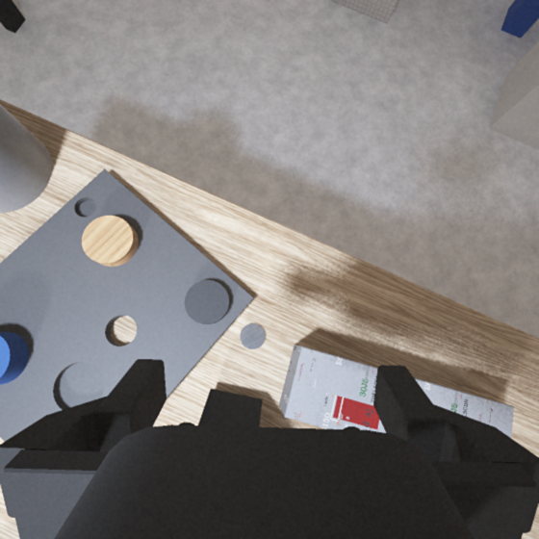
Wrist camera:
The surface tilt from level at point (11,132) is 90°.
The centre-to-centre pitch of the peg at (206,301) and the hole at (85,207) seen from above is 14.5 centimeters.
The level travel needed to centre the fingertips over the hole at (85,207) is 20.9 centimeters.
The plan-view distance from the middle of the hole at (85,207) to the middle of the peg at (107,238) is 4.5 centimeters.
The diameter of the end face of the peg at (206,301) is 3.8 centimeters.
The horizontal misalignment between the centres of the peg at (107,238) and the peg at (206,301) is 10.1 centimeters.
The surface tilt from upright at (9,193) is 0°.
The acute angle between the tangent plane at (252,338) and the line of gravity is 90°.
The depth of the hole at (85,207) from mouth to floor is 0.7 centimeters.
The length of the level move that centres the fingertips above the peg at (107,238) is 16.5 centimeters.
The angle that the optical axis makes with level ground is 78°.
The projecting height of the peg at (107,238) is 1.4 centimeters.
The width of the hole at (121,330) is 2.7 centimeters.
